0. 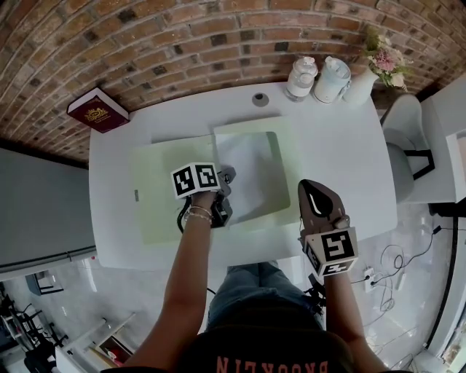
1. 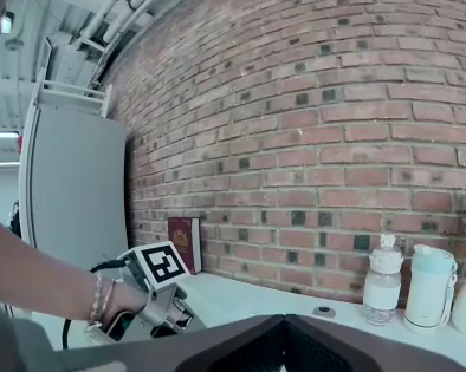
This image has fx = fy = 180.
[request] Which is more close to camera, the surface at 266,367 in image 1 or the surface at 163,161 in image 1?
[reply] The surface at 266,367 in image 1
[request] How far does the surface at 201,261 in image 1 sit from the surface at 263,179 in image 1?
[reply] 16.2in
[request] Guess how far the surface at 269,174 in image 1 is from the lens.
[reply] 20.9in
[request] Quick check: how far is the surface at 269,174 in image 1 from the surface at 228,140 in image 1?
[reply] 8.0in
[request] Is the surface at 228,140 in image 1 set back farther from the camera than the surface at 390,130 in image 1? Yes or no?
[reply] Yes
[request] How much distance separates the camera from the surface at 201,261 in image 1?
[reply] 27.0in
